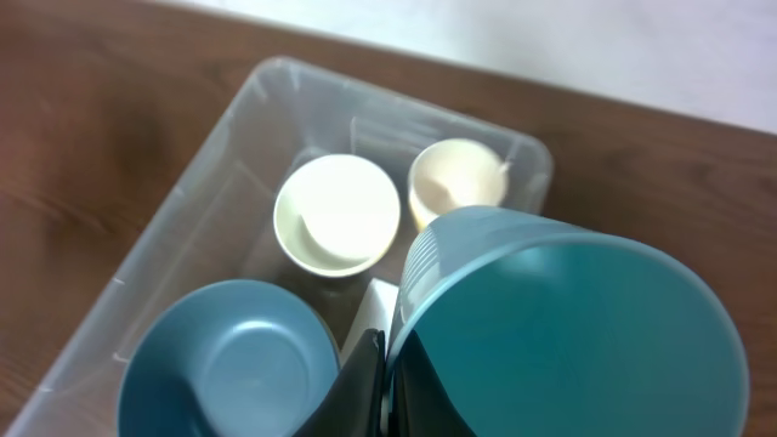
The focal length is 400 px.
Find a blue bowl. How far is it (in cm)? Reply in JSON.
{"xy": [231, 376], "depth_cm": 35.8}
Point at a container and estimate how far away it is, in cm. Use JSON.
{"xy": [306, 114], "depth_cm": 40.9}
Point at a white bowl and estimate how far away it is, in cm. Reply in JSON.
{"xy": [335, 214], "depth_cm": 40.3}
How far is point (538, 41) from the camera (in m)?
0.447
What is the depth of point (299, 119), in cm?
42.1
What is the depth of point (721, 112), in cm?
45.9
